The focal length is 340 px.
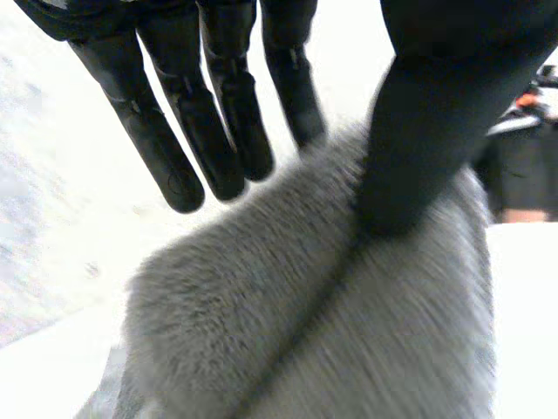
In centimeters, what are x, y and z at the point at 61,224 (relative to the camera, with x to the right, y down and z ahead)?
(-38.0, 2.1, 59.1)

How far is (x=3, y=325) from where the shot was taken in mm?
524

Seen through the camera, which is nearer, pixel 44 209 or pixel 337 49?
pixel 44 209

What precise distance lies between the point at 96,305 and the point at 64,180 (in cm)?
23.4

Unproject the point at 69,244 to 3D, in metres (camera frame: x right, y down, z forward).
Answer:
(-0.371, 0.057, 0.599)

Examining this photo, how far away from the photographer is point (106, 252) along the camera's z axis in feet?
2.121

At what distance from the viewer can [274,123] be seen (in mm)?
1037

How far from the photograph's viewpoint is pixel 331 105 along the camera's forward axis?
4.261 feet

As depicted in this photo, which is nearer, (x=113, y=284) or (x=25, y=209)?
(x=25, y=209)

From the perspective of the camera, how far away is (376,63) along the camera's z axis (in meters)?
1.637

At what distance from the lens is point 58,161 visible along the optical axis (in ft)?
1.949

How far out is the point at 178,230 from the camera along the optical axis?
0.766m

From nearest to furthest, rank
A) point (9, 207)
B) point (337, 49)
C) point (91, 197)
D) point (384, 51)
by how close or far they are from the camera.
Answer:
1. point (9, 207)
2. point (91, 197)
3. point (337, 49)
4. point (384, 51)

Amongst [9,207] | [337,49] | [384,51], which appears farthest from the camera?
[384,51]

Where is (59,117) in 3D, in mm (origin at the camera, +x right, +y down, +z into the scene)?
(-389, -168, 599)

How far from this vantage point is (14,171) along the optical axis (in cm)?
54.5

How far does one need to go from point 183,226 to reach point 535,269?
2.110ft

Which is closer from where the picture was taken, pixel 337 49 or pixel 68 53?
pixel 68 53

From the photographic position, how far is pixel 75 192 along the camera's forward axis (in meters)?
0.611

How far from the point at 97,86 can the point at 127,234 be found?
29.0 cm

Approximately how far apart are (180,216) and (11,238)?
310mm

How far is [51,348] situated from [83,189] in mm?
273

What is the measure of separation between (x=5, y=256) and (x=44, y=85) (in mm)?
294
